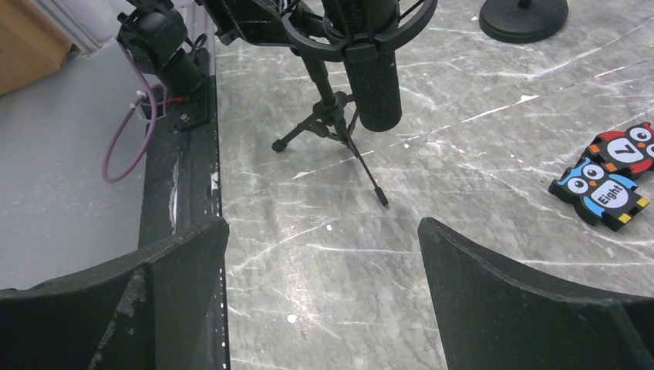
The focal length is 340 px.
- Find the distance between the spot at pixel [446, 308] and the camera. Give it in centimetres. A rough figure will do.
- 11 centimetres
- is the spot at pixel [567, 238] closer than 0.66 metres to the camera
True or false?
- True
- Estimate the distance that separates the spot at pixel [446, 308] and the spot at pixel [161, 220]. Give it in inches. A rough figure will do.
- 17 inches
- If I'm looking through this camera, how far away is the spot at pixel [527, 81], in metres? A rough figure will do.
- 0.43 metres
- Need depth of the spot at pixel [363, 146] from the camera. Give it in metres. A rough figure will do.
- 0.44 metres
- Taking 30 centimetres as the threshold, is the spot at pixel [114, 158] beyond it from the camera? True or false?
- True
